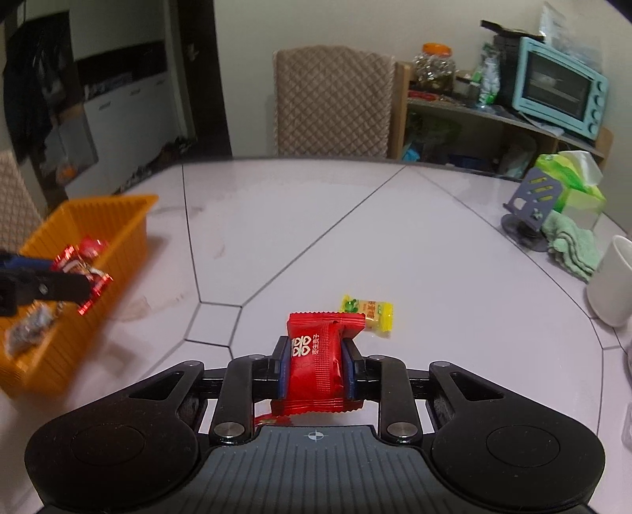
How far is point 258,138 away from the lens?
4.316 ft

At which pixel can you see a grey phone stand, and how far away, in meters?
(529, 203), 0.309 meters

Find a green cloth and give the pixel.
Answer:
(570, 247)

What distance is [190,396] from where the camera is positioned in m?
0.072

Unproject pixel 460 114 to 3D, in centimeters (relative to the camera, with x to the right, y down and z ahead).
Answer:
(64.7, -71.2, 106.7)

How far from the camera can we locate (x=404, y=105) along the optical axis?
0.768m

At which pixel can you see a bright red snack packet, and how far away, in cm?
(316, 363), 12.3 cm

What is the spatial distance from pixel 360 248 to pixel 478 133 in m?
1.192

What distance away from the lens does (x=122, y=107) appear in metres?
1.762

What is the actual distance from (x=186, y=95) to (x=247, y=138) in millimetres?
1984

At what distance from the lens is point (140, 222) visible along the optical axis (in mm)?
290

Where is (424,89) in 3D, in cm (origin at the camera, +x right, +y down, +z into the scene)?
(38.7, -65.5, 85.3)

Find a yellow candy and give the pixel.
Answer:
(367,314)

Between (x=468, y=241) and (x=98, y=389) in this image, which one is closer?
(x=98, y=389)

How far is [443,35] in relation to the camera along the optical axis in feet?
2.689

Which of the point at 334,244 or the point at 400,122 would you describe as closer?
the point at 334,244

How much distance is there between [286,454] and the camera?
0.050 m

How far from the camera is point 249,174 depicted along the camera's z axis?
47.9 cm

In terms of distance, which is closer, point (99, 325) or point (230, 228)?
point (99, 325)

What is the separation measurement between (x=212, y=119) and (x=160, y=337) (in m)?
3.128

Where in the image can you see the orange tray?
(130,221)

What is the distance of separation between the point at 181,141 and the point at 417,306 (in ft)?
10.271

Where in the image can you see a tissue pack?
[572,174]
